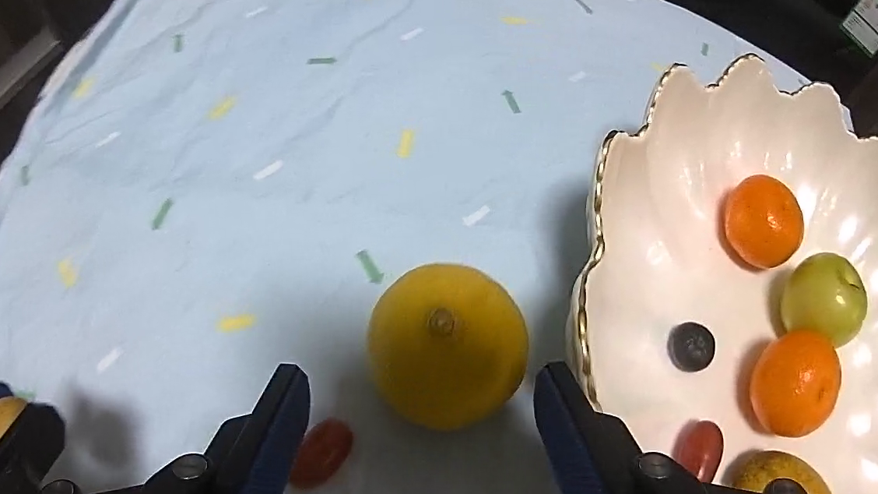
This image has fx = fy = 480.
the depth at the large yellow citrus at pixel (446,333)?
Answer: 13.7 centimetres
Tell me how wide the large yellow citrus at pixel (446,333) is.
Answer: 5.1 centimetres
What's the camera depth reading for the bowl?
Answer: 17.7 centimetres
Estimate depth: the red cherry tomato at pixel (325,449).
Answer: 15.6 centimetres
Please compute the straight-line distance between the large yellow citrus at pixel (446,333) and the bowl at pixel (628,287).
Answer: 8.5 centimetres
